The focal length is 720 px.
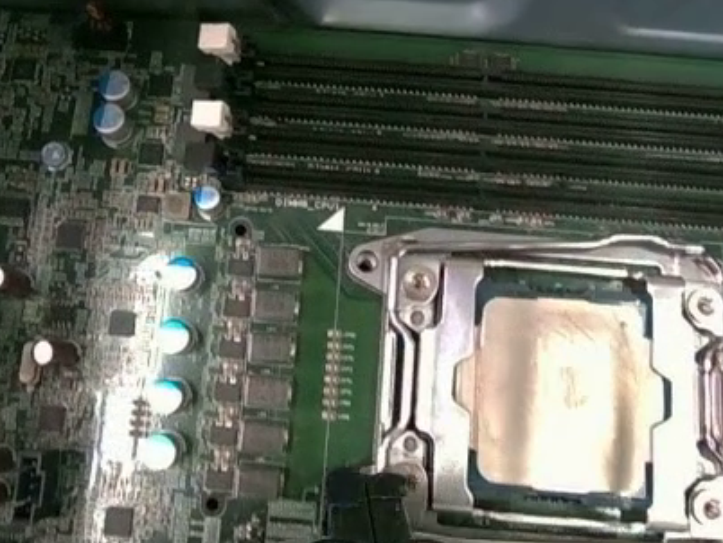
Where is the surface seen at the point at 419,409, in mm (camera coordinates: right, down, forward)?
(13, 32, 169)

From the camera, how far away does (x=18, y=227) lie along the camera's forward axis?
17.4cm

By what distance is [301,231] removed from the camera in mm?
179

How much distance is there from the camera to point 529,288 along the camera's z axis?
17.5 centimetres

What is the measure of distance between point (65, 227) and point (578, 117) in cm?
13.3

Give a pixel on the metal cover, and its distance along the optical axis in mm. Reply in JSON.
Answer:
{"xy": [423, 351], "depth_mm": 171}

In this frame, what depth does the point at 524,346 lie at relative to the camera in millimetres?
170

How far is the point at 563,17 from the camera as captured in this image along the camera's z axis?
0.589 ft

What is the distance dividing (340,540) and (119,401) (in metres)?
0.074

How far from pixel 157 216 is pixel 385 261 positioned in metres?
0.058

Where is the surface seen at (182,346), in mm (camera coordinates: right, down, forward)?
(-42, 17, 165)

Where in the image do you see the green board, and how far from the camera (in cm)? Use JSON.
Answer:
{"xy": [340, 329], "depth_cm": 17.6}

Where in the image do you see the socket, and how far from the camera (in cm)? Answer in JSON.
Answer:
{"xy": [560, 396], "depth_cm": 16.9}

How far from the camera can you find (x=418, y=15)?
187 mm

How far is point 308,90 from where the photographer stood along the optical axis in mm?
182

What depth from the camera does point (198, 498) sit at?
0.168 m
